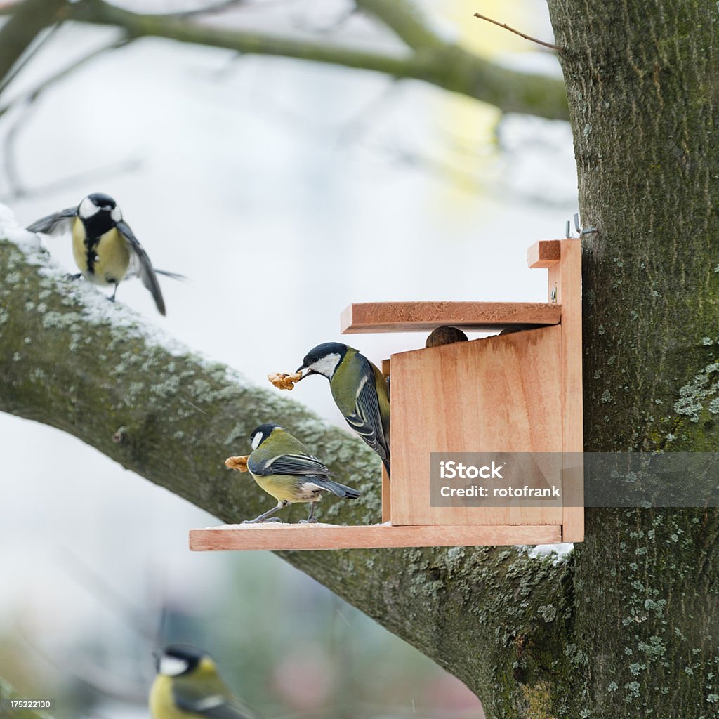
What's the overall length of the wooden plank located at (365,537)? 0.33 m
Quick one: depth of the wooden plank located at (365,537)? 1.14 m
